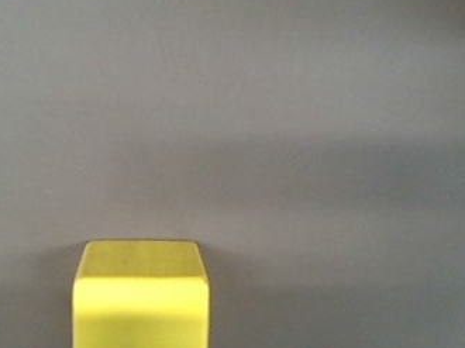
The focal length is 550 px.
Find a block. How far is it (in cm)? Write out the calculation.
Position in the image: (140, 290)
Endpoints: (73, 321), (207, 321)
Span in the image = 207 − 73 = 134 px
Real span ≈ 5.0 cm
Distance = focal length × real span / span in the image = 550 × 5.0 / 134 = 20.5 cm
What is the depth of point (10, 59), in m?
0.230
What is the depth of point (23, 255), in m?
0.244
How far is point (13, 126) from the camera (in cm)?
23.4
